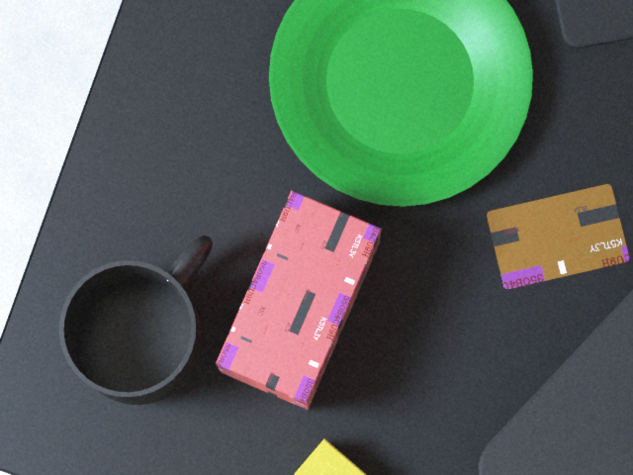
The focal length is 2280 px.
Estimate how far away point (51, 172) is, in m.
2.154
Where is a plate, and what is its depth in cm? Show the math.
Location: (401, 93)
Edge pixels: (272, 103), (529, 103)
Apparent span = 529 − 272 = 257 px
True span ≈ 17.1 cm
Depth = focal length × true span / apparent span = 2280 × 17.1 / 257 = 151.7 cm
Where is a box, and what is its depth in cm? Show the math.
Location: (299, 300)
Edge pixels: (260, 389), (337, 210)
Apparent span = √((337 − 260)² + (389 − 210)²) = 195 px
True span ≈ 12.5 cm
Depth = focal length × true span / apparent span = 2280 × 12.5 / 195 = 146.2 cm
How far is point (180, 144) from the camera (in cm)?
153.1
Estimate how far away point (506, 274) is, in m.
1.517
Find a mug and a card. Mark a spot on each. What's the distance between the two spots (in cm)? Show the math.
Mug: at (135, 328), depth ≈ 151.0 cm
Card: at (558, 237), depth ≈ 152.0 cm
Difference in the image plane ≈ 28.8 cm
Depth difference = 152.0 − 151.0 = 1.0 cm
Total distance = √(difference in the image plane² + depth difference²) = √(28.8² + 1.0²) = 28.8 cm
